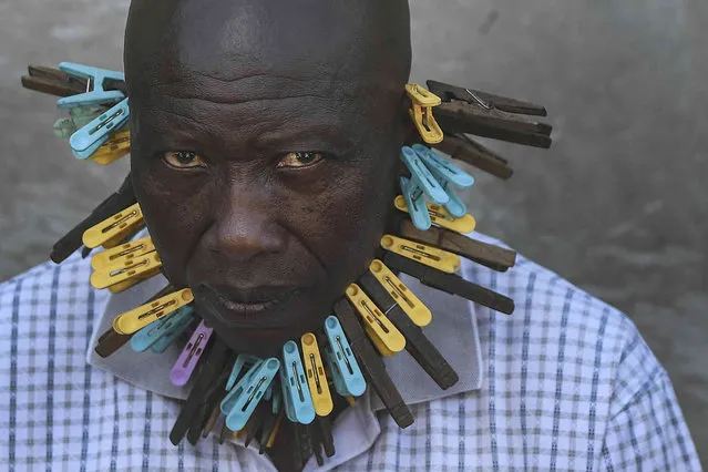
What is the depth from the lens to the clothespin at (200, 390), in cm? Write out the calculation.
Edges: (223, 342), (177, 445)
True size parallel to the image plane ≈ 6.6 cm
Size in pixels = √((223 − 177)² + (445 − 342)²) = 113 px
Focal length ≈ 1790 px
Depth = focal length × true size ÷ size in pixels = 1790 × 6.6 ÷ 113 = 104.5 cm
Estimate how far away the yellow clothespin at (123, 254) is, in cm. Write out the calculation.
Edges: (90, 263), (153, 242)
True size parallel to the image plane ≈ 3.8 cm
Size in pixels = √((153 − 90)² + (263 − 242)²) = 66 px
Depth = focal length × true size ÷ size in pixels = 1790 × 3.8 ÷ 66 = 103.1 cm
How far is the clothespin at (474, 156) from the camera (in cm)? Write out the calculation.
Edges: (443, 137), (511, 175)
True size parallel to the image plane ≈ 4.7 cm
Size in pixels = √((511 − 443)² + (175 − 137)²) = 78 px
Depth = focal length × true size ÷ size in pixels = 1790 × 4.7 ÷ 78 = 107.9 cm
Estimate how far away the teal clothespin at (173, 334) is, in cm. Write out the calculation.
Edges: (153, 352), (195, 317)
True size parallel to the image plane ≈ 3.2 cm
Size in pixels = √((195 − 153)² + (352 − 317)²) = 55 px
Depth = focal length × true size ÷ size in pixels = 1790 × 3.2 ÷ 55 = 104.1 cm
